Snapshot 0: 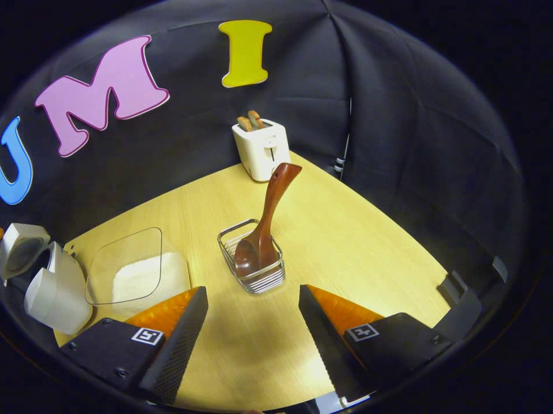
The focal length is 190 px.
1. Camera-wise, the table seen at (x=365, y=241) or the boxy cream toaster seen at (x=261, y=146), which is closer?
the table
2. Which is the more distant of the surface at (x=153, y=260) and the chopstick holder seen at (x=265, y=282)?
the surface at (x=153, y=260)
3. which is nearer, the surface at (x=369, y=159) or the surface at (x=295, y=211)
the surface at (x=295, y=211)
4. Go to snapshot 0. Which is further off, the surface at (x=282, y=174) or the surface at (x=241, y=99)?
the surface at (x=241, y=99)
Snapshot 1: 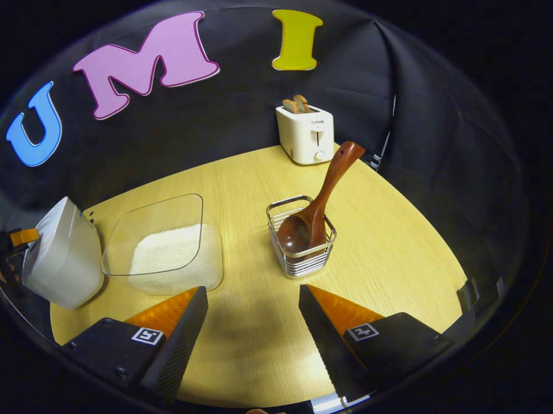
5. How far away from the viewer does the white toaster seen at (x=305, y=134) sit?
0.440 meters
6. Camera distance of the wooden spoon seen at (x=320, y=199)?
0.223 meters
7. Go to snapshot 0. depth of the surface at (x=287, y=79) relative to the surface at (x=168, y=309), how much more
0.391 meters
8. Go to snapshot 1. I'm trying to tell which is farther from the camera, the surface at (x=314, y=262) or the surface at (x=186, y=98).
the surface at (x=186, y=98)
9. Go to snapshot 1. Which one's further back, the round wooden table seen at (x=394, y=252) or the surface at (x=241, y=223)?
the surface at (x=241, y=223)
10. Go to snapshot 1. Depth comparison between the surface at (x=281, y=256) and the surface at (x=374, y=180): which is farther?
the surface at (x=374, y=180)
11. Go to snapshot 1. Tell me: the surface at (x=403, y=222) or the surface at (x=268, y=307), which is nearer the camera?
the surface at (x=268, y=307)
